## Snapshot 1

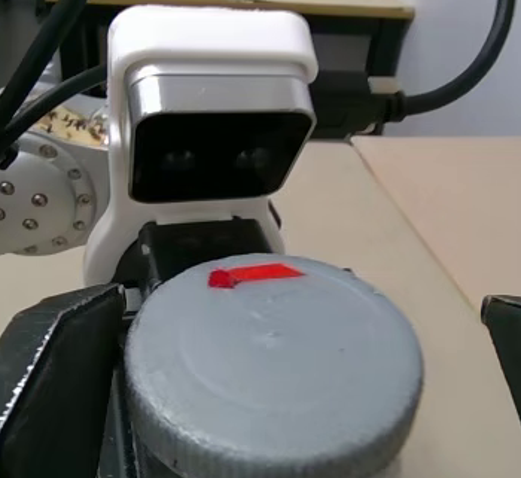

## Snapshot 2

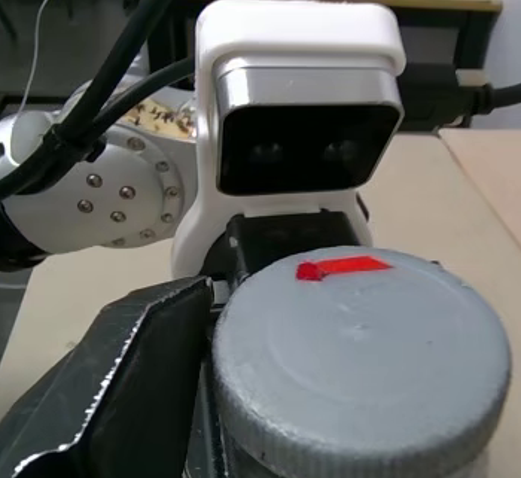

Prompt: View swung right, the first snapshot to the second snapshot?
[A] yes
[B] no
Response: B

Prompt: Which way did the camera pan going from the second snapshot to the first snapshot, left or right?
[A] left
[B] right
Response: B

